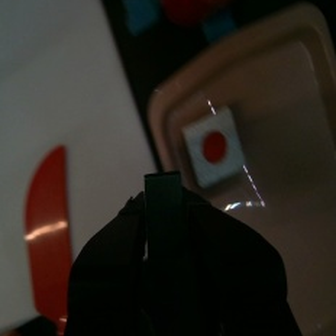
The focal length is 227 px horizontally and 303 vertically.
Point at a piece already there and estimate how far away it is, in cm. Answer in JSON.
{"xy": [212, 147], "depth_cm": 18.2}
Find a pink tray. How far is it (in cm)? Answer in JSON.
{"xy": [291, 92], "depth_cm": 18.3}
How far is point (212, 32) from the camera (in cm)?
18.0
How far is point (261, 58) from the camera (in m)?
0.18
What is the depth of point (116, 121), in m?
0.19
